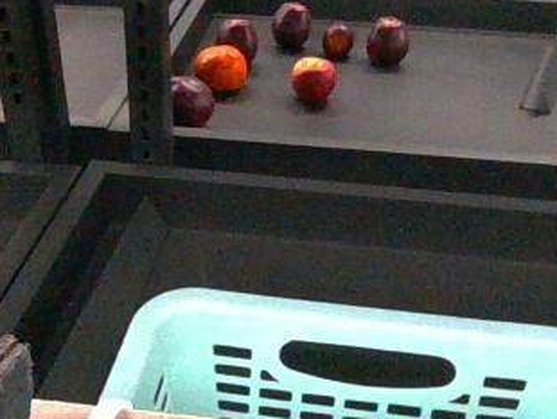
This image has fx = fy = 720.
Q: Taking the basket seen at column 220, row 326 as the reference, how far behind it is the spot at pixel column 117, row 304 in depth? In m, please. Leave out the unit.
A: 0.271
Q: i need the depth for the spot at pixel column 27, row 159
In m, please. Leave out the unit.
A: 0.876
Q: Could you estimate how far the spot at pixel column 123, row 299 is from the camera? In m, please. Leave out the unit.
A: 0.734
